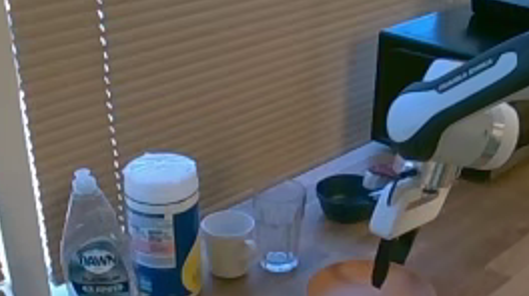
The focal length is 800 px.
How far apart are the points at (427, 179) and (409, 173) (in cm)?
3.0
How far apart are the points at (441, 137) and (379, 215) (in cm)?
16.7
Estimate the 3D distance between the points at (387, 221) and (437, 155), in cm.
13.5
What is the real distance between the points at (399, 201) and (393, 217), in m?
0.024
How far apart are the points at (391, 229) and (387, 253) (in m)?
0.073
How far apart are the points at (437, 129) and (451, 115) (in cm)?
2.9
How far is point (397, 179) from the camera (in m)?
1.102
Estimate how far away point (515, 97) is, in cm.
89.6
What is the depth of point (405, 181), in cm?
112.8
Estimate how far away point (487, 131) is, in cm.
101.7
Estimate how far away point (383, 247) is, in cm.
118.3
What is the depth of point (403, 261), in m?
1.253
